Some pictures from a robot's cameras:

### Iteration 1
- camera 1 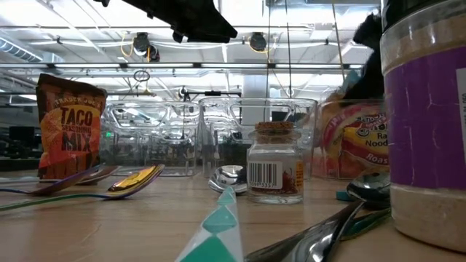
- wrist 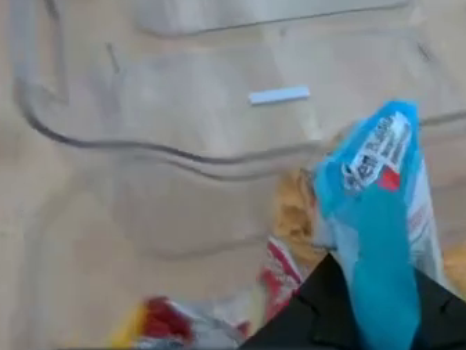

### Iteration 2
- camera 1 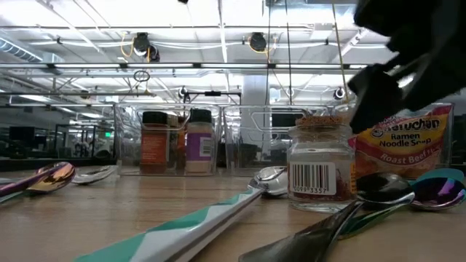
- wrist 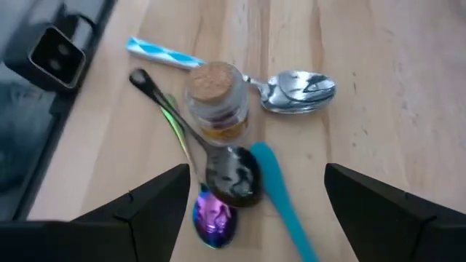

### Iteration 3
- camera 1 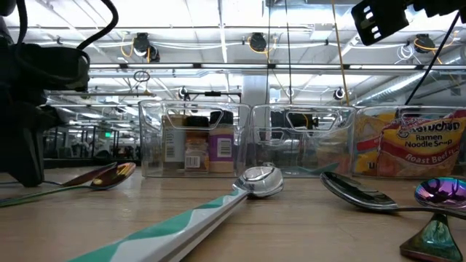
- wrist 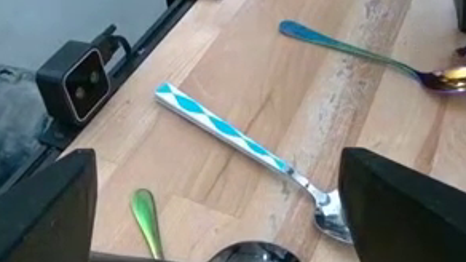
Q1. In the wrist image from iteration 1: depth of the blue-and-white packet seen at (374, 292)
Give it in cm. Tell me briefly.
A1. Roughly 7.0 cm from the viewpoint.

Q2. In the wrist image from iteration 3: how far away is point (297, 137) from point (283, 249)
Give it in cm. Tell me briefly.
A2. About 10.2 cm apart.

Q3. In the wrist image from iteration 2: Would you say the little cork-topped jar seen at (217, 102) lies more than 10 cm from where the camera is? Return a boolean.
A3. True

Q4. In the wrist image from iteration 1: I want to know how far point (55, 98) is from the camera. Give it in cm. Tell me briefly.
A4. Around 30.0 cm.

